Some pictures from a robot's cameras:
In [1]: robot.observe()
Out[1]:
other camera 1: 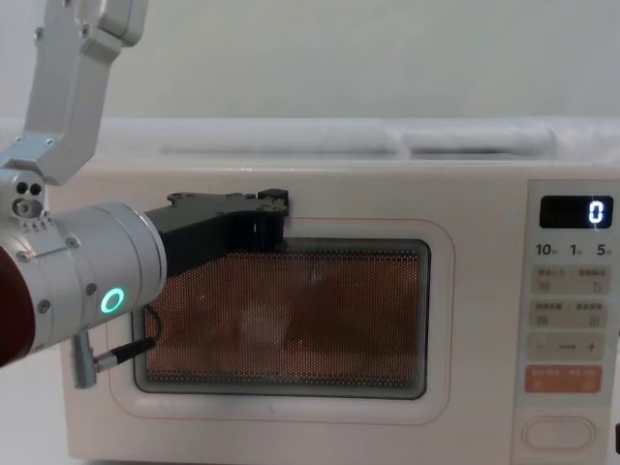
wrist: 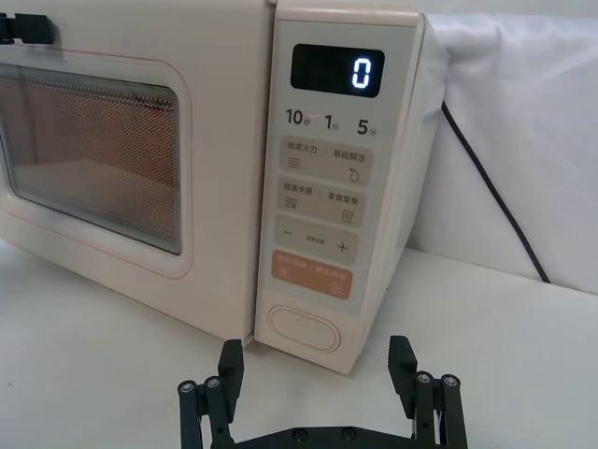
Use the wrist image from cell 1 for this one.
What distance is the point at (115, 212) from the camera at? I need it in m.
0.321 m.
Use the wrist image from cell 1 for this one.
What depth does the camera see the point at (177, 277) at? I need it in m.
0.309 m.
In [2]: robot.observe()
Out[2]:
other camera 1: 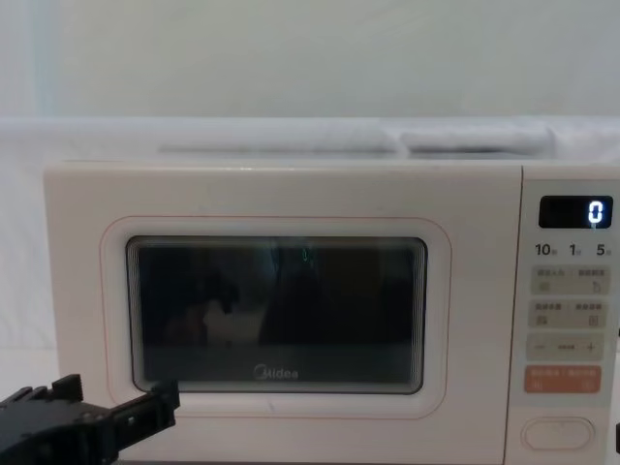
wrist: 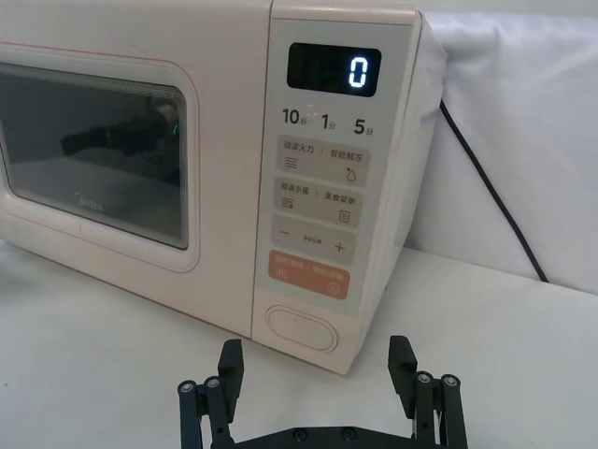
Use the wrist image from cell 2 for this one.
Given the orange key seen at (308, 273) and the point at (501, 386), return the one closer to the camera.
The orange key seen at (308, 273).
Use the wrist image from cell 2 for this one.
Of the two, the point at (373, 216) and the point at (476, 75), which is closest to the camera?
The point at (373, 216).
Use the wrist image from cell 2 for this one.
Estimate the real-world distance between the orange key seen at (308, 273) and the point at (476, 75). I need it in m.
0.330 m.
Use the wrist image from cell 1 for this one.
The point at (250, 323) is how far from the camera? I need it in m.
0.294 m.
